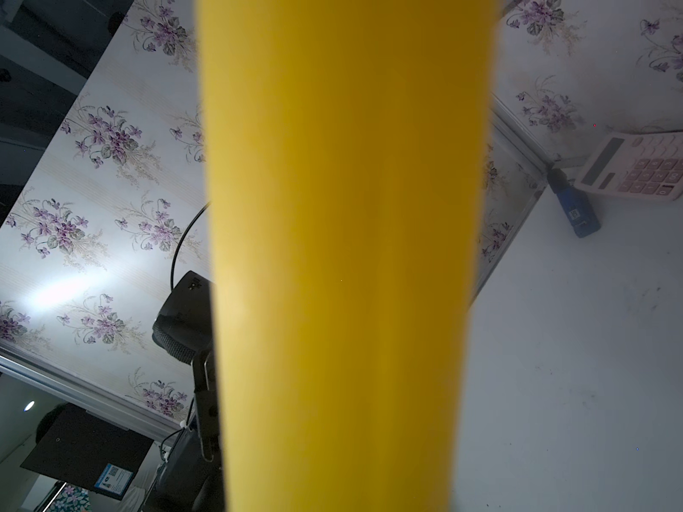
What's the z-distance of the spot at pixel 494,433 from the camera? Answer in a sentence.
It's roughly 506 mm from the lens.
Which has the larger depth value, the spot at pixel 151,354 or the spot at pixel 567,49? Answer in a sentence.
The farther one is the spot at pixel 151,354.
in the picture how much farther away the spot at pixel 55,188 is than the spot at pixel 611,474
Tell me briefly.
Approximately 185 mm.
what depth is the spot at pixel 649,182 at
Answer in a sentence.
It's 505 mm away.
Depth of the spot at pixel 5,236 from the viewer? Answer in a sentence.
I'd say 548 mm.
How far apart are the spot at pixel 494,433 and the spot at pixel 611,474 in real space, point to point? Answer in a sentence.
My estimate is 156 mm.
